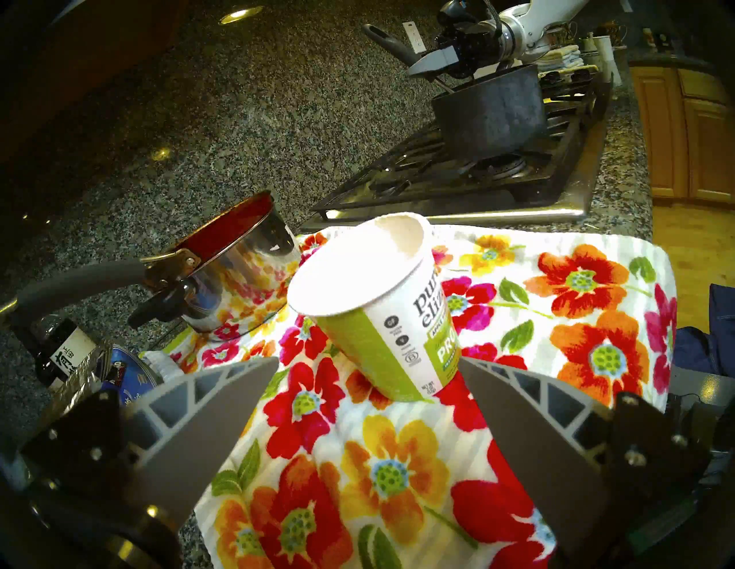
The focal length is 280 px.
Operator: What's the range from the camera to pixel (324, 459) (centimeters)?
Robot: Close to 16.3 cm.
Operator: In this picture, how far from the camera is pixel (408, 234) (centimeters)?
Robot: Close to 16.1 cm.
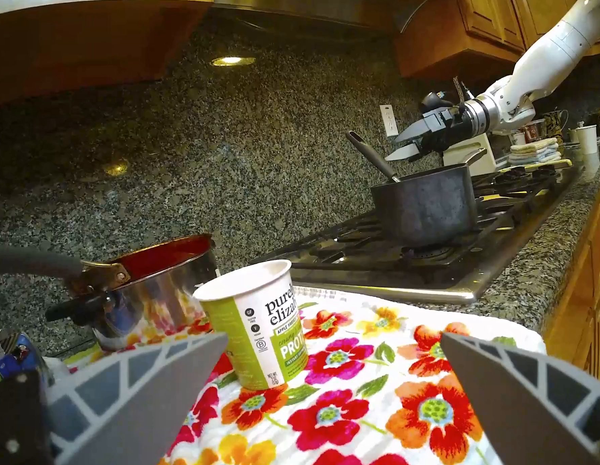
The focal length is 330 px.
Operator: What's the range from the camera to pixel (172, 279) (centimeters)?
Robot: Close to 40.2 cm.
Operator: In this picture, how far from the camera is pixel (435, 181) (centimeters)?
Robot: Close to 41.2 cm.
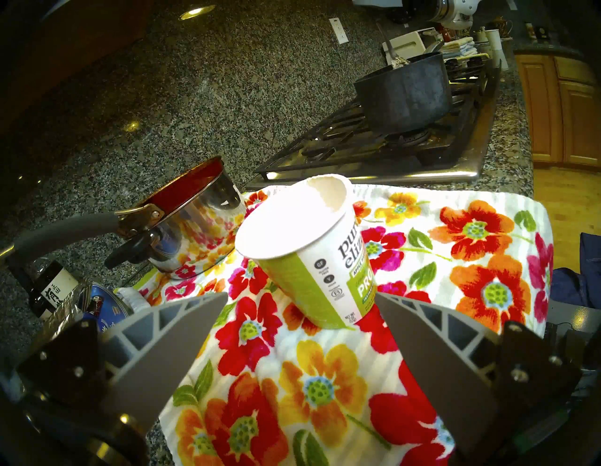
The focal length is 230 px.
Operator: What's the range from the camera to the paper cup located at (311, 253) (centimeters)?
Robot: Close to 12.3 cm.
Operator: In this picture, how far from the camera is the steel pot located at (194, 227) (centimeters)?
Robot: Close to 30.7 cm.
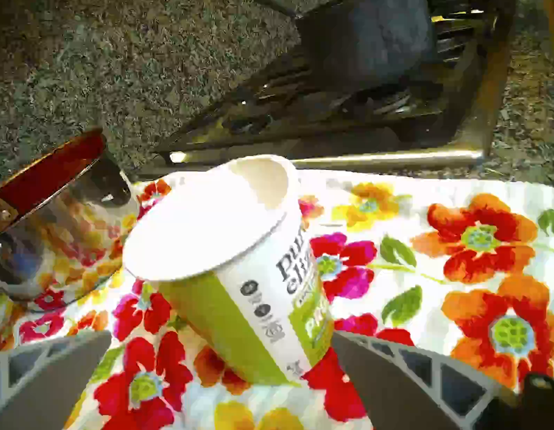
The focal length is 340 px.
Operator: What's the range from the camera to the cup located at (237, 263) (centimeters)?
Robot: Close to 11.9 cm.
Operator: In this picture, how far from the camera is pixel (30, 259) (centimeters)?
Robot: Close to 26.7 cm.
